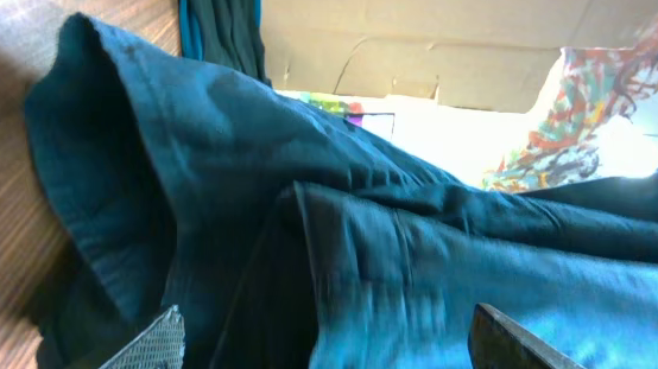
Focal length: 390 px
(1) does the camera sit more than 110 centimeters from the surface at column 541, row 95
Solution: No
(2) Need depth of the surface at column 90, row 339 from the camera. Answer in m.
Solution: About 0.243 meters
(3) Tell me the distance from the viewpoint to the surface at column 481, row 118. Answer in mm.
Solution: About 863 millimeters
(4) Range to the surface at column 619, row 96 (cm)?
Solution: About 225.5 centimeters
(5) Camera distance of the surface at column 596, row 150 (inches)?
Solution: About 98.1 inches
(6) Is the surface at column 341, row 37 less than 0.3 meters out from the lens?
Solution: No
